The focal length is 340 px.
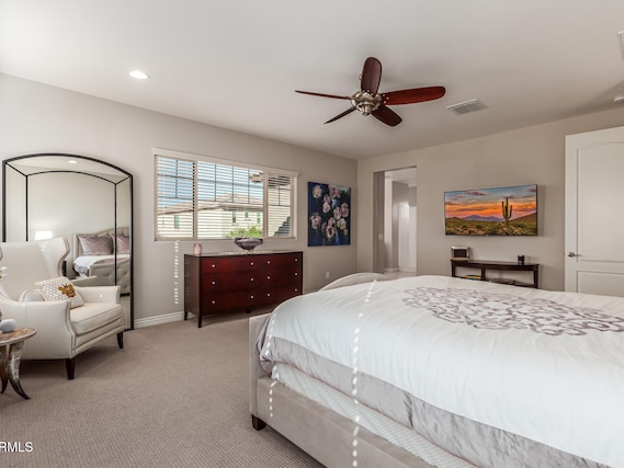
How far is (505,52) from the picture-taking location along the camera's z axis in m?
2.86

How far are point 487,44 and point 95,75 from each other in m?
3.53

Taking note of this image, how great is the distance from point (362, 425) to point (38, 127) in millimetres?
4105

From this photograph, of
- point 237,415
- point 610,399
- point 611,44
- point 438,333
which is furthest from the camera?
point 611,44

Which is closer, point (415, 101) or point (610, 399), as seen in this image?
point (610, 399)

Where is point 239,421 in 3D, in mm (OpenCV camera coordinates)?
(-447, 1152, 2082)

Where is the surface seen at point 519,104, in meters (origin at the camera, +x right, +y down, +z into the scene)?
(2.42, -1.52, 4.03)

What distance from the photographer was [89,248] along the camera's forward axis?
12.2 feet

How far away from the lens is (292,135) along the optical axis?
5.26 meters

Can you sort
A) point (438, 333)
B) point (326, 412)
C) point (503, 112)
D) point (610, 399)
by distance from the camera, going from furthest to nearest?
point (503, 112) > point (326, 412) > point (438, 333) > point (610, 399)

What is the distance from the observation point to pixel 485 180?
5.32m

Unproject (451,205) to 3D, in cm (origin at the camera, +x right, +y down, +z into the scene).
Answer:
(227, -47, 560)

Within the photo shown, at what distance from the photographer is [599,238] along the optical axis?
3735 mm

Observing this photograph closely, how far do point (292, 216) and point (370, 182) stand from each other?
6.26 ft

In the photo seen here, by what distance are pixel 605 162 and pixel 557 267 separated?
61.4 inches

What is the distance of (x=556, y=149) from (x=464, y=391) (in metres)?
4.82

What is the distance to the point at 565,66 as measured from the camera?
312 centimetres

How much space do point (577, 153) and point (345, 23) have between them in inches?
123

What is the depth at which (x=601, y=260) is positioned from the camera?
372 centimetres

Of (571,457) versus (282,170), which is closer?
(571,457)

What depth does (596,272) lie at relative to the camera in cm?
375

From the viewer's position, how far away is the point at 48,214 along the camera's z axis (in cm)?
348

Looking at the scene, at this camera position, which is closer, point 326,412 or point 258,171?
point 326,412
